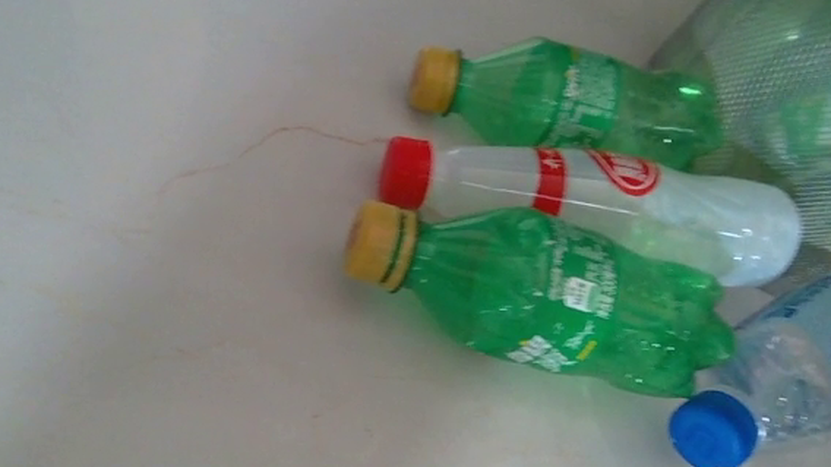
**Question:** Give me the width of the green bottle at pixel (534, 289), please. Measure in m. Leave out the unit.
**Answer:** 0.055

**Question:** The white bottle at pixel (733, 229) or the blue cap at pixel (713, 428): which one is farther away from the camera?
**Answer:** white bottle

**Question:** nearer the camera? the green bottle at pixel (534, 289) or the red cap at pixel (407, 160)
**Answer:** green bottle

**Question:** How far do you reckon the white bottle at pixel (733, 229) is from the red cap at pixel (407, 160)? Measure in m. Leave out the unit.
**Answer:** 0.158

